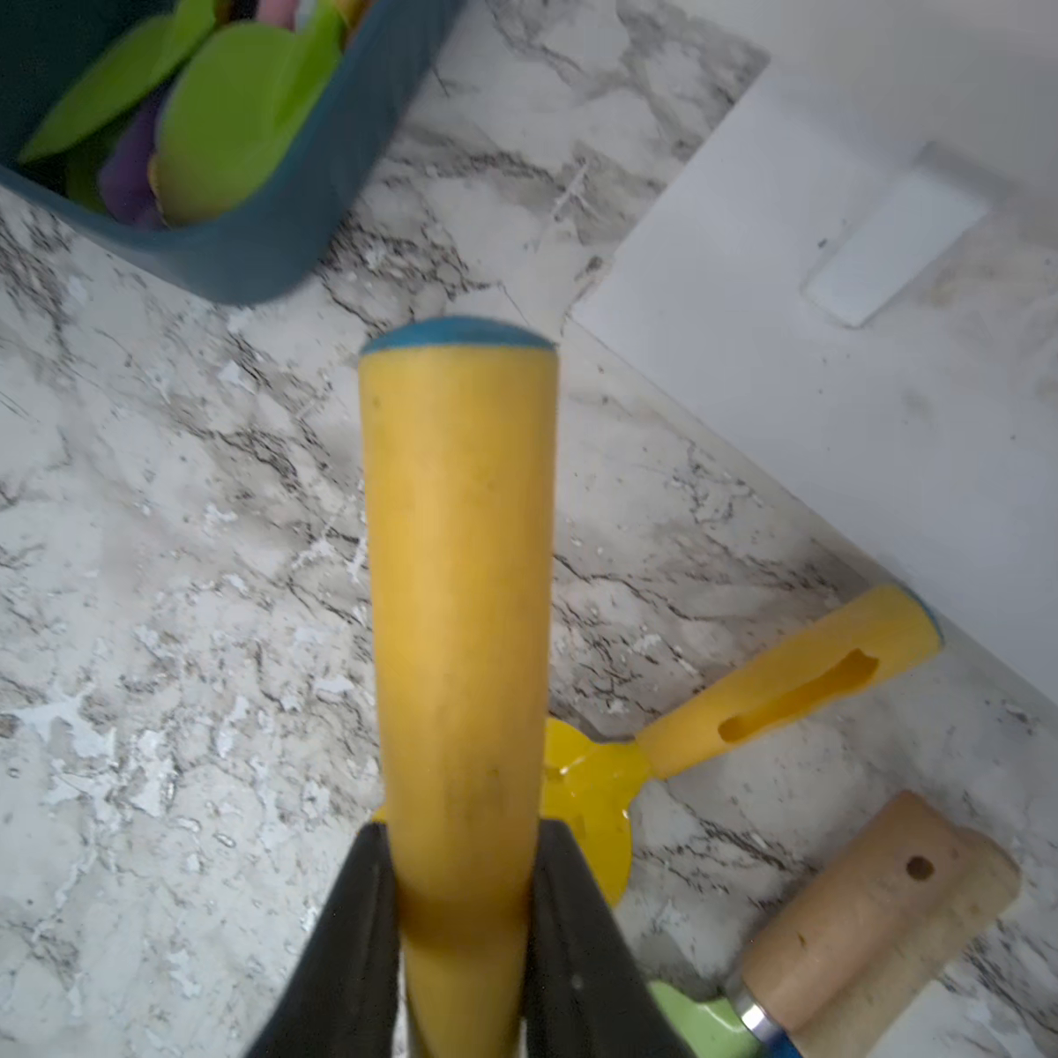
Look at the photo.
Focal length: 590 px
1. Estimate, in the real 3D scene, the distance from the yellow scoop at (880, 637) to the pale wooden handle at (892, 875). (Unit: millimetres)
66 millimetres
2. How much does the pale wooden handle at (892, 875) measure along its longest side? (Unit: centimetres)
7.8 centimetres
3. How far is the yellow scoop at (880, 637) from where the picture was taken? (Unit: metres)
0.189 metres
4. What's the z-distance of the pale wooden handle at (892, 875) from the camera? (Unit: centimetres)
17.8 centimetres
